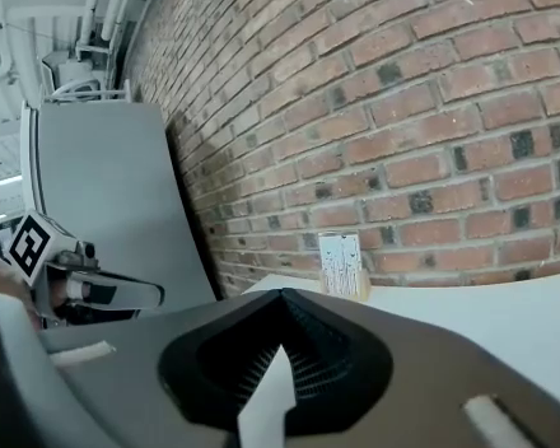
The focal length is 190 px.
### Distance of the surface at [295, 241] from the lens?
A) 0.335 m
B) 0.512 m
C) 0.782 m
B

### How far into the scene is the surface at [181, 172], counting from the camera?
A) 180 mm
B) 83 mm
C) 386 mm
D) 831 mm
D

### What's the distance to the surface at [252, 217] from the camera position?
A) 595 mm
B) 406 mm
A

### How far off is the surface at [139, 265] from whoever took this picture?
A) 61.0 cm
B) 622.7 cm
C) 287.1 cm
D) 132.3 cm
A

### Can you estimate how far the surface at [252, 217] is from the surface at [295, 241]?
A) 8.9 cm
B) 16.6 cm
B

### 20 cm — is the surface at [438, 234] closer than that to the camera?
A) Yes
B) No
B

